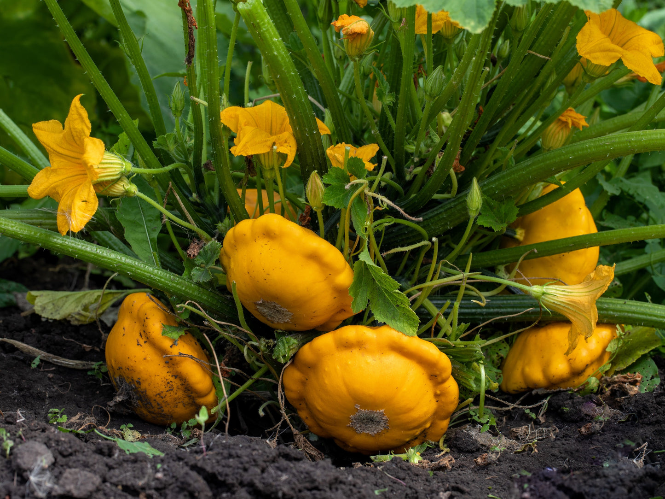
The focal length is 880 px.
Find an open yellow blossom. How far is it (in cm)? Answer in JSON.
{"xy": [76, 168], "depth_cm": 64.3}
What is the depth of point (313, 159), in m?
0.683
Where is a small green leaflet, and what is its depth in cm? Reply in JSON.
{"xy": [140, 223], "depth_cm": 71.6}
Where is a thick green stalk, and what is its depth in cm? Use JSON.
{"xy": [456, 125], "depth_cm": 65.6}
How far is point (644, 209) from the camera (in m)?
0.898
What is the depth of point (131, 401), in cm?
69.6
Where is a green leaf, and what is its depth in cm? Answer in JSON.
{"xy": [74, 304], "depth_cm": 79.5}
